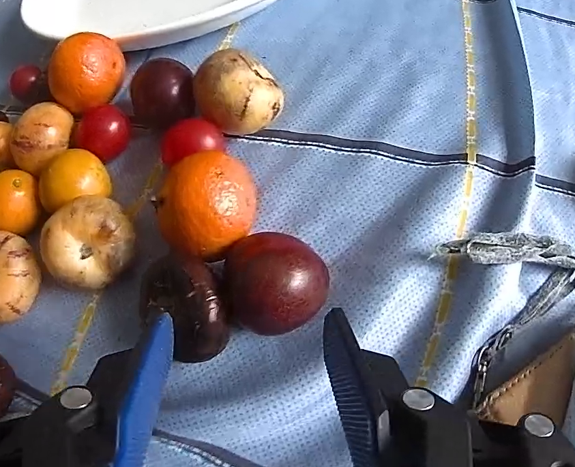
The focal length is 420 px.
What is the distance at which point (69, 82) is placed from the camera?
0.189 m

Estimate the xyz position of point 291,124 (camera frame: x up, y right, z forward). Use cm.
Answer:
(5.8, 0.3, 21.9)

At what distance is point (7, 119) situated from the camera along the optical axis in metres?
0.235

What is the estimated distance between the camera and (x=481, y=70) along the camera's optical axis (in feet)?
0.744

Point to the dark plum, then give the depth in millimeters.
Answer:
(276, 282), 146 millimeters

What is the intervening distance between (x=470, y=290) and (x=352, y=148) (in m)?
0.092

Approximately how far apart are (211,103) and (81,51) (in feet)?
0.259

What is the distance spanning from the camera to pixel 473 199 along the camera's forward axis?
18.7cm

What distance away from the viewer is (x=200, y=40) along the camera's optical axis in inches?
10.12

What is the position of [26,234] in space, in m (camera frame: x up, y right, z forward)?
(-0.002, -0.140, 0.196)

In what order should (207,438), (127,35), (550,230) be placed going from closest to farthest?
(207,438), (550,230), (127,35)

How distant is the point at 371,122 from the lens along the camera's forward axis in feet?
0.705

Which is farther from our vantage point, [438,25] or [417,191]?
[438,25]

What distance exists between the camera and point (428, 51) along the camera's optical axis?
9.34 inches

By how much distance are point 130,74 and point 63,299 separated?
0.154m

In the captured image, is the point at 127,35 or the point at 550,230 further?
the point at 127,35

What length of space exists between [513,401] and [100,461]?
14.1 centimetres

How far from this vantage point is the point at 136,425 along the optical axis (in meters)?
0.077
